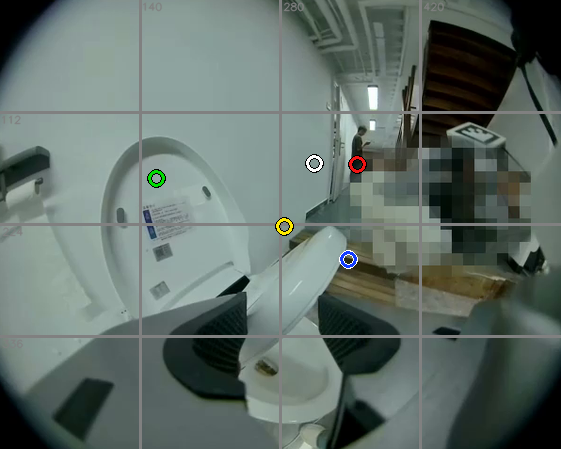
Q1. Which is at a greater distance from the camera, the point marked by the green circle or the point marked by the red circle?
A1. The point marked by the red circle

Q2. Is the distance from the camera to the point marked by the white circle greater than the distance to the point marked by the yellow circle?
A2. Yes

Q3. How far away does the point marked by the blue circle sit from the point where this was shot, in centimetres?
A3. Approximately 112.4 centimetres

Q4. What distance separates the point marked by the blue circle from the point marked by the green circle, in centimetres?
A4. Approximately 130.5 centimetres

